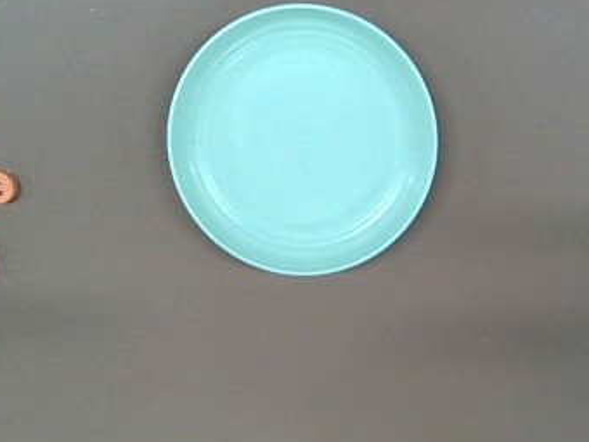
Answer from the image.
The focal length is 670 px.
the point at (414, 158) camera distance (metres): 0.506
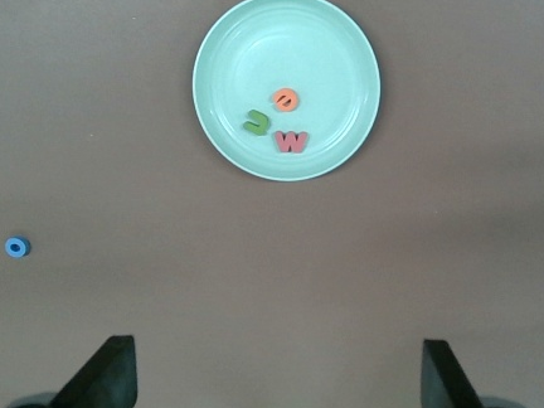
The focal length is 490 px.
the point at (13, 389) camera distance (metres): 0.693
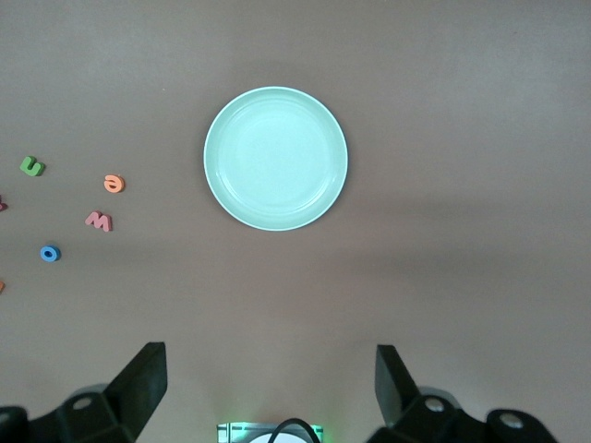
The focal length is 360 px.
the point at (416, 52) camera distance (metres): 0.479
